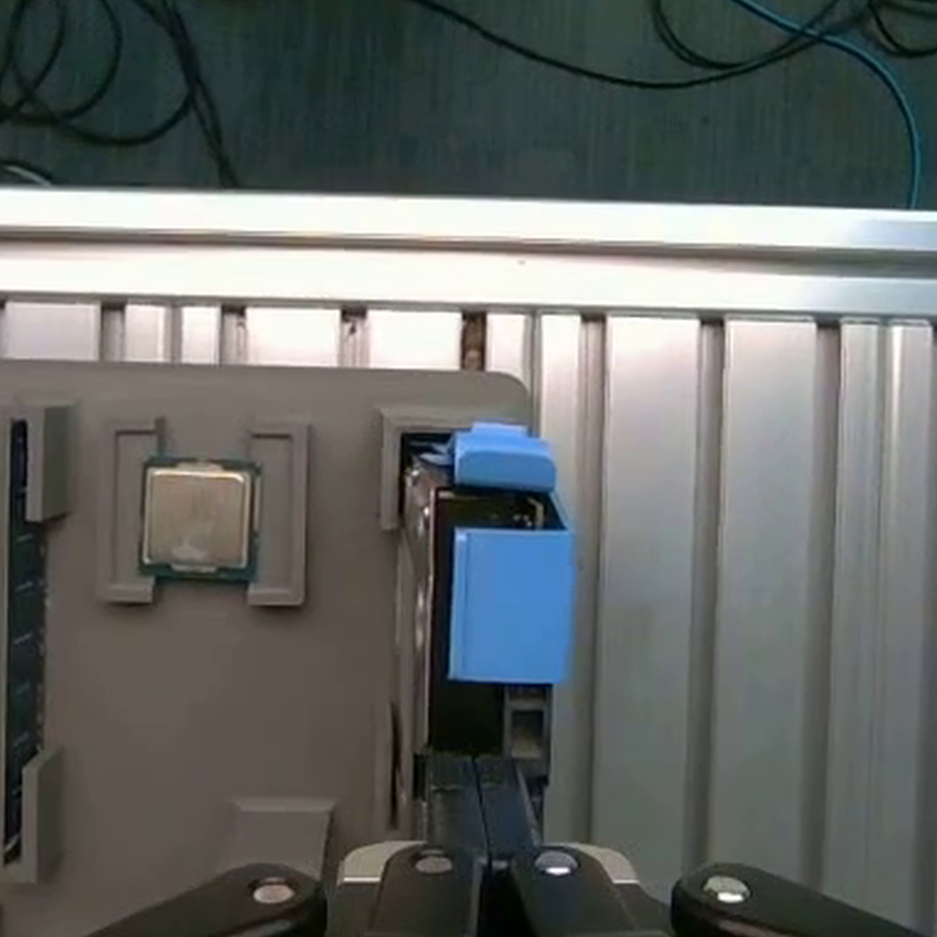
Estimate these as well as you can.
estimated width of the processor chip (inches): 1.4
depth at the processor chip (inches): 11.9
